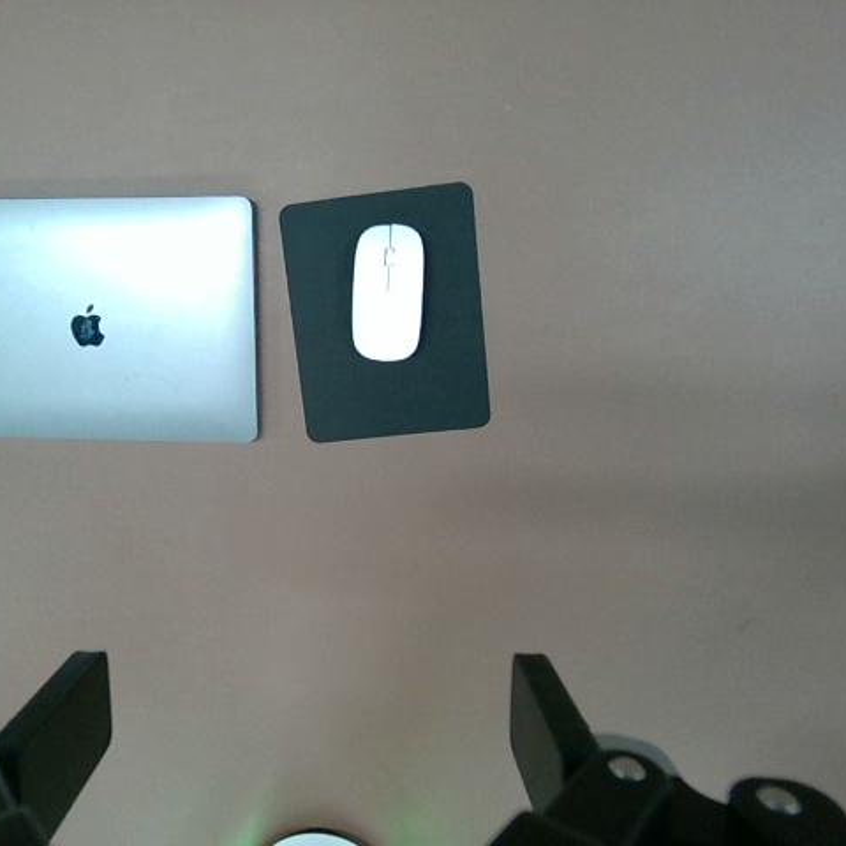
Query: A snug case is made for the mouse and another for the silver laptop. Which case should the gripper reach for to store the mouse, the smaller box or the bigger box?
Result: the smaller box
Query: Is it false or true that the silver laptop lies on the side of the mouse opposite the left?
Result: false
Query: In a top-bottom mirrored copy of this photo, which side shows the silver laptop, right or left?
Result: left
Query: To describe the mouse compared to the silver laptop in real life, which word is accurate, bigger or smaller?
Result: smaller
